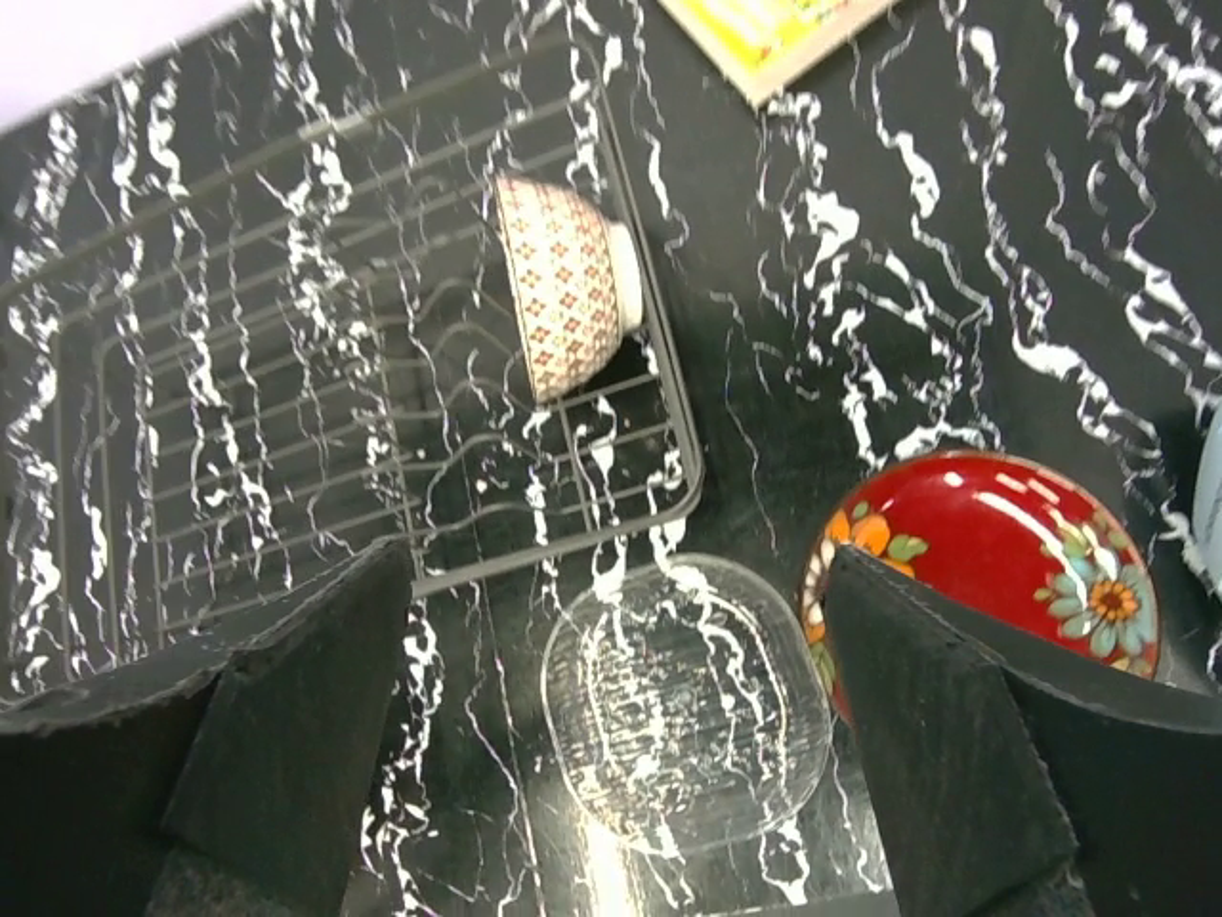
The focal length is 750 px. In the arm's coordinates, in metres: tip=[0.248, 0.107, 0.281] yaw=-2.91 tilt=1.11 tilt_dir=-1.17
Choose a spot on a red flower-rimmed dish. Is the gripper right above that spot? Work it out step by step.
Red flower-rimmed dish: pixel (993, 574)
Going straight down, the gripper lands at: (777, 605)
Offset right in the picture ≈ 0.108 m
Offset up in the picture ≈ 0.013 m
Picture right, in the arm's axes = (cos(yaw), sin(yaw)) = (cos(-2.91), sin(-2.91)) = (-0.973, -0.230)
Picture up, in the arm's axes = (-sin(yaw), cos(yaw)) = (0.230, -0.973)
Move = offset right × picture right + offset up × picture up = 0.108 × (-0.973, -0.230) + 0.013 × (0.230, -0.973) = (-0.102, -0.037) m
Goal = tip + move = (0.248, 0.107) + (-0.102, -0.037) = (0.146, 0.070) m
Length of the move = √((-0.102)² + (-0.037)²) = 0.109 m
Lined up (within 0.02 m)? 0.109 ≥ 0.02, so no
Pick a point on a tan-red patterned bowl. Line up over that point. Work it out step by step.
Tan-red patterned bowl: pixel (564, 287)
Going straight down, the gripper lands at: (777, 605)
Offset right in the picture ≈ -0.074 m
Offset up in the picture ≈ 0.140 m
Picture right, in the arm's axes = (cos(yaw), sin(yaw)) = (cos(-2.91), sin(-2.91)) = (-0.973, -0.230)
Picture up, in the arm's axes = (-sin(yaw), cos(yaw)) = (0.230, -0.973)
Move = offset right × picture right + offset up × picture up = -0.074 × (-0.973, -0.230) + 0.140 × (0.230, -0.973) = (0.104, -0.119) m
Goal = tip + move = (0.248, 0.107) + (0.104, -0.119) = (0.352, -0.012) m
Length of the move = √(0.104² + (-0.119)²) = 0.158 m
Already lined up (within 0.02 m)? 0.158 ≥ 0.02, so no
